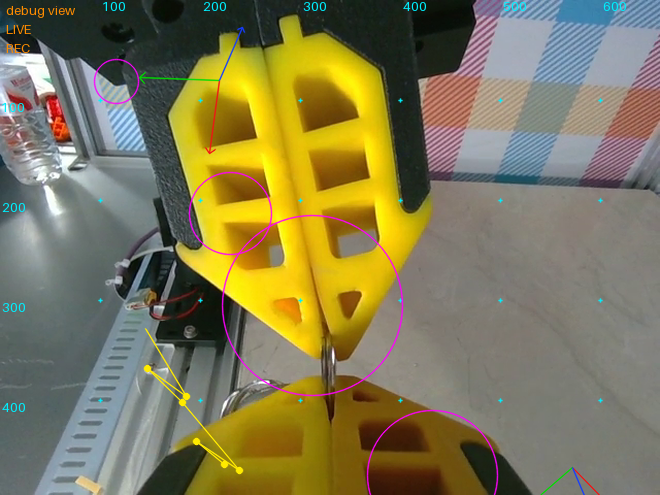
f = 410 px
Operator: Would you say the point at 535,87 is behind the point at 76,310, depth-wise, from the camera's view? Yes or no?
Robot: Yes
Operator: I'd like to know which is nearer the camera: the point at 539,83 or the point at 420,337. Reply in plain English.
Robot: The point at 420,337 sits closer.
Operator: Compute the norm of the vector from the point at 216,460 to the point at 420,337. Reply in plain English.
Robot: Around 399 mm.
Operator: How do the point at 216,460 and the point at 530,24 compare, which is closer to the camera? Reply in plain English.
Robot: The point at 216,460 is closer to the camera.
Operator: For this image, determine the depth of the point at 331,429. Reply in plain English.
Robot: About 68 mm from the camera.
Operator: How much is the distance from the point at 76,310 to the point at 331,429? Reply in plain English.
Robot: About 450 mm apart.
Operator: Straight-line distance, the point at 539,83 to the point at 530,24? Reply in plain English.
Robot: 98 mm
